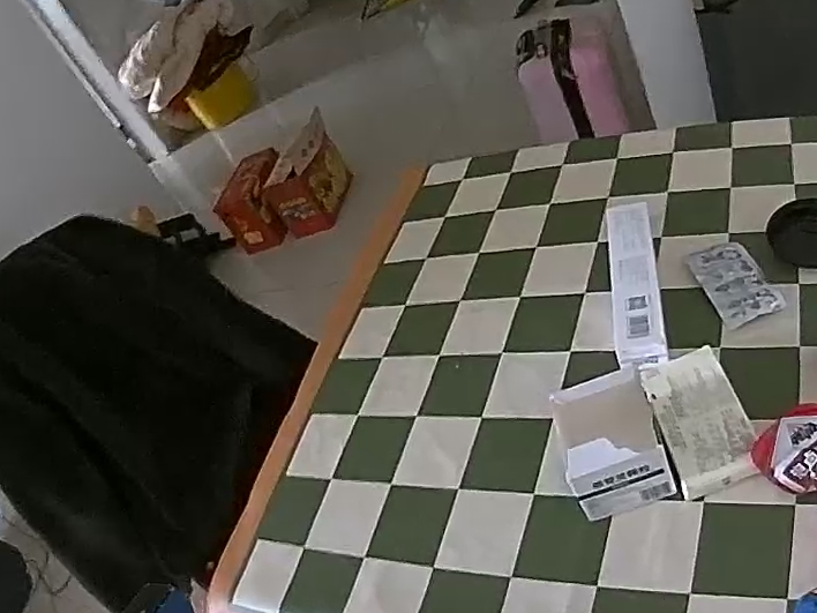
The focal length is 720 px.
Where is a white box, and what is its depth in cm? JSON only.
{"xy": [616, 465], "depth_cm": 52.1}
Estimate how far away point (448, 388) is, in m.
0.717
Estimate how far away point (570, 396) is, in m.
0.559
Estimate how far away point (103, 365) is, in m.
1.016
